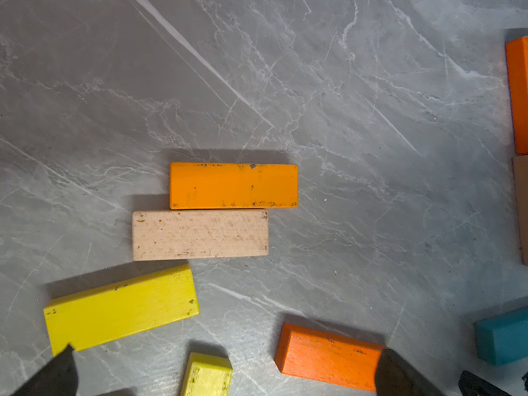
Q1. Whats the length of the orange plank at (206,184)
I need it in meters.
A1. around 0.085 meters

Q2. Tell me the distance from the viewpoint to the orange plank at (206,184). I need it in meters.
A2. around 0.201 meters

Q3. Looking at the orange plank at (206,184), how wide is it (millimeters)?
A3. around 27 millimeters

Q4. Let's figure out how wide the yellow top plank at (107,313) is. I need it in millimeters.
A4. around 31 millimeters

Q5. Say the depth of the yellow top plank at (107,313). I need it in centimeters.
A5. around 19.0 centimeters

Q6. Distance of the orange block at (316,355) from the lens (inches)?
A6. around 8.5 inches

